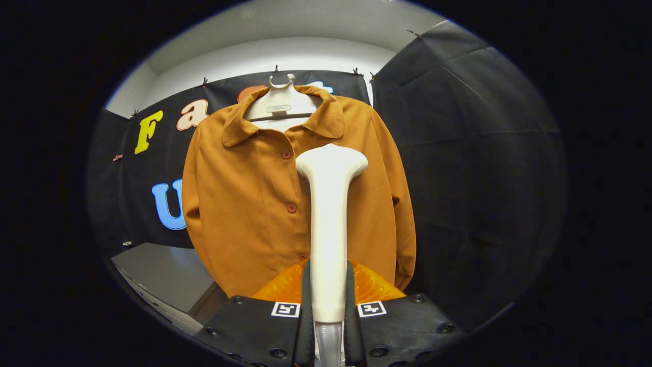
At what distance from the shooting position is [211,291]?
0.20 meters

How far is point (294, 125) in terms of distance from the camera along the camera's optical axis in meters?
0.28

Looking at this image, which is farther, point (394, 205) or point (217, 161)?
point (394, 205)

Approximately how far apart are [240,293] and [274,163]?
0.28m

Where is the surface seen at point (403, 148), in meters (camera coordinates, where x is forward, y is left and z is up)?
(0.772, -0.379, 0.246)

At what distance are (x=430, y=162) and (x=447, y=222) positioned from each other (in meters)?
0.29

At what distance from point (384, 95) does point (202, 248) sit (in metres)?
1.21

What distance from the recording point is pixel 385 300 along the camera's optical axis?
65mm

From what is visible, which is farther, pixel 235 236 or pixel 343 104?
pixel 343 104

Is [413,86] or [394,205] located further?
[413,86]

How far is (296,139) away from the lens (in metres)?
0.26

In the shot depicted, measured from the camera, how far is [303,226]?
256 millimetres

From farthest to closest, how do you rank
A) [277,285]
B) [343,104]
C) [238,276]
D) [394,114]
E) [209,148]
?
[394,114] > [343,104] > [209,148] > [238,276] > [277,285]

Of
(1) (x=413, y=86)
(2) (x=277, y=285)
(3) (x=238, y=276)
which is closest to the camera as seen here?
(2) (x=277, y=285)

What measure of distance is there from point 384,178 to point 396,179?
29 millimetres

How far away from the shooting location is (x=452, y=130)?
453 mm

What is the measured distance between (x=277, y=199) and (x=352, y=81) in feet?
3.94

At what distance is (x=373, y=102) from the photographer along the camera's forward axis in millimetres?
1026

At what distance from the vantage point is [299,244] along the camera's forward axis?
25.3 cm

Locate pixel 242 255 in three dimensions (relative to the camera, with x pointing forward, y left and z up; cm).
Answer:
(23.3, 14.6, -12.6)

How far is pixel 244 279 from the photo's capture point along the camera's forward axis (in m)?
0.23

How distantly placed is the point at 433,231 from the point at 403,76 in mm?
913

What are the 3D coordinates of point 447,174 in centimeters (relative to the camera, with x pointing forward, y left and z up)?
(50.9, -44.5, 6.8)
